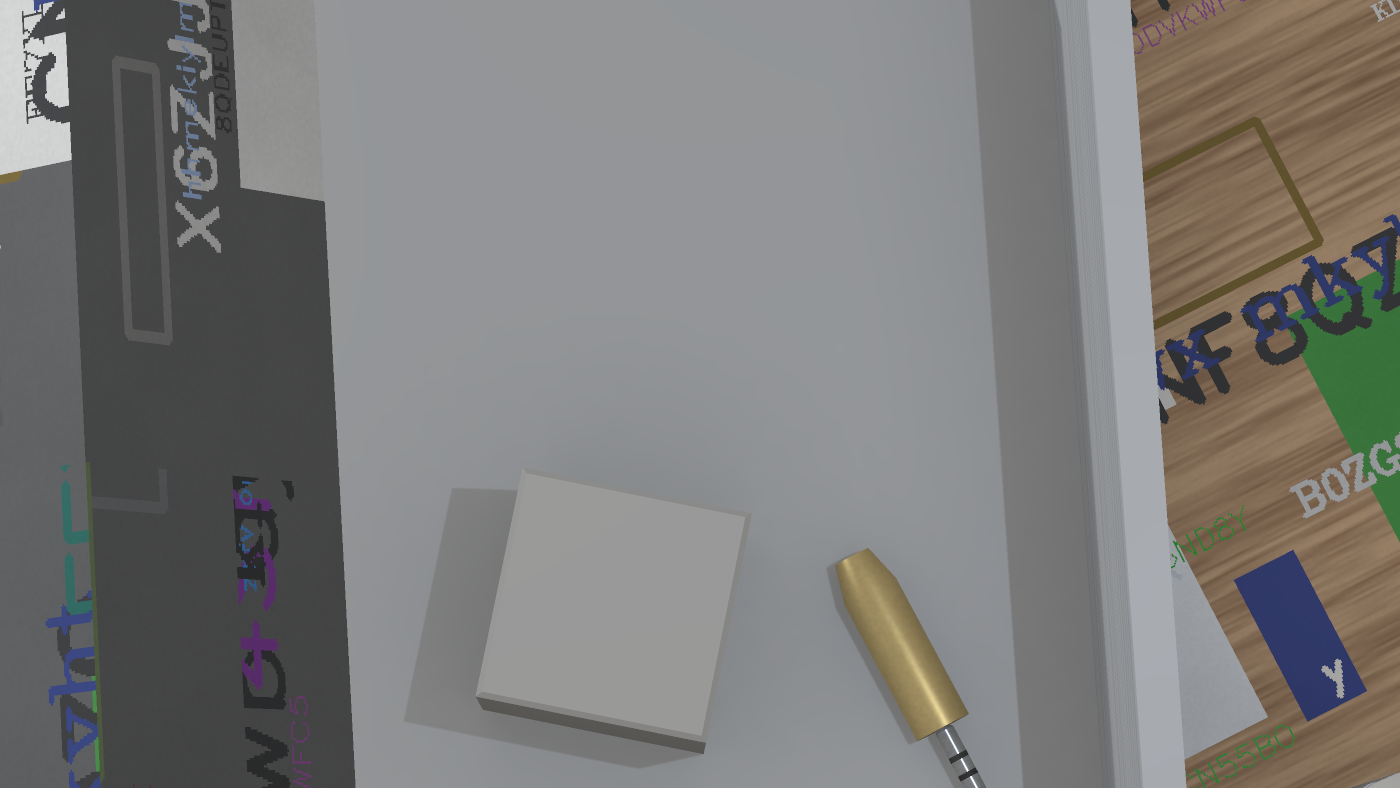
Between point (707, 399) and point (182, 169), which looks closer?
point (182, 169)

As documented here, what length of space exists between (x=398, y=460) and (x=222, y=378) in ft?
0.445

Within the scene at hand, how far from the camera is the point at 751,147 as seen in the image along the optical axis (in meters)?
0.909

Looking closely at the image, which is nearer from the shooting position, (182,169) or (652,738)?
(182,169)

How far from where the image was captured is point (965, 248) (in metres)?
0.907

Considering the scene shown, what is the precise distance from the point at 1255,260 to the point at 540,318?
12.8cm

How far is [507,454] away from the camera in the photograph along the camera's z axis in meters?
0.901

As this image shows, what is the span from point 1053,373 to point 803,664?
6.8 centimetres

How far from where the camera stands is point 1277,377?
2.977ft

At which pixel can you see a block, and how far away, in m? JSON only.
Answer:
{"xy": [613, 610], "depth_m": 0.858}

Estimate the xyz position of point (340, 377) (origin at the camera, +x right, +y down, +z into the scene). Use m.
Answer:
(-0.064, -0.003, 0.903)

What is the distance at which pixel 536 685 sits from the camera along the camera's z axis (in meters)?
0.857

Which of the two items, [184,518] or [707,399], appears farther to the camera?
[707,399]

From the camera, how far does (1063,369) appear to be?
35.60 inches

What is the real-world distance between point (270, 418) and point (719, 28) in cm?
16.7

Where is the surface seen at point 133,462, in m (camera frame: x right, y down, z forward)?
(-0.083, 0.010, 0.748)

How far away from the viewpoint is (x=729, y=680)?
35.31 inches

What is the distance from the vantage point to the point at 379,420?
2.959ft
